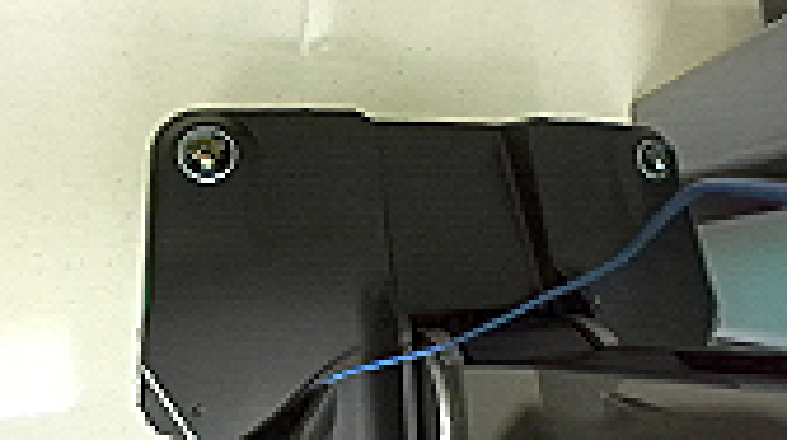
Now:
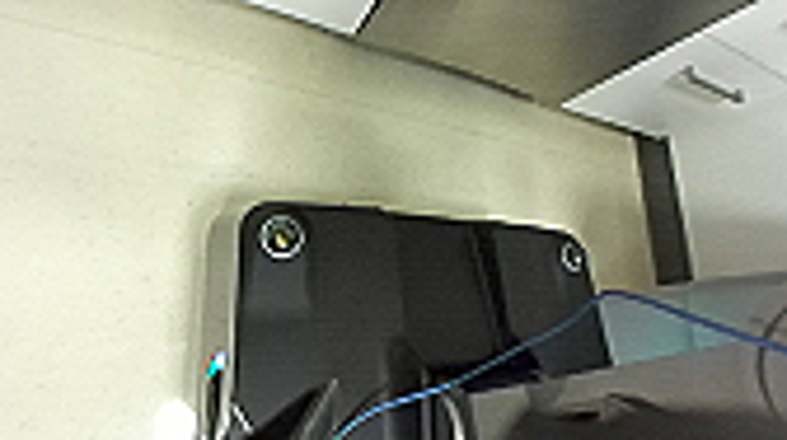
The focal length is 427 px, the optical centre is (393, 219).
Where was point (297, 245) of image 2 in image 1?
[230, 165]
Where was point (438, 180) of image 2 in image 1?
[472, 85]
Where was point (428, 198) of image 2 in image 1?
[460, 109]
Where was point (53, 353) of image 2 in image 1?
[38, 309]
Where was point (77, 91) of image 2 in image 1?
[24, 19]
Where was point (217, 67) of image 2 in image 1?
out of view
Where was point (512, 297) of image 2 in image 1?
[556, 218]
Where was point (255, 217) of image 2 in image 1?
[173, 131]
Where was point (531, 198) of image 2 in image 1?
[604, 99]
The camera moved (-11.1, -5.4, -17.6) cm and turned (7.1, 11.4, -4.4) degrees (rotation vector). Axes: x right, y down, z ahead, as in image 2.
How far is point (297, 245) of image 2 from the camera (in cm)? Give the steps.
In image 1: (230, 165)
Lens distortion: small
Without the rotation = (230, 165) rotated by (-7.1, -11.4, 4.4) degrees = (129, 199)
Shift in x = 129 - 297 = -168 px
Pixels from centre = 129 - 393 = -264 px
Depth = (focal length * move right - pixels from centre * move ahead) / shift = (427 * (-11.1) - (-264) * (-17.6)) / (-168) = (-4739.7 - 4646.4) / (-168) = -9386.1 / (-168) = 55.9 cm
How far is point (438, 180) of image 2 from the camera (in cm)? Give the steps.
In image 1: (472, 85)
Lens distortion: small
Without the rotation = (472, 85) rotated by (-7.1, -11.4, 4.4) degrees = (393, 146)
Shift in x = 393 - 438 = -45 px
Pixels from centre = 393 - 393 = 0 px
Depth = (focal length * move right - pixels from centre * move ahead) / shift = (427 * (-11.1) - 0 * (-17.6)) / (-45) = (-4739.7 - 0) / (-45) = -4739.7 / (-45) = 105.3 cm
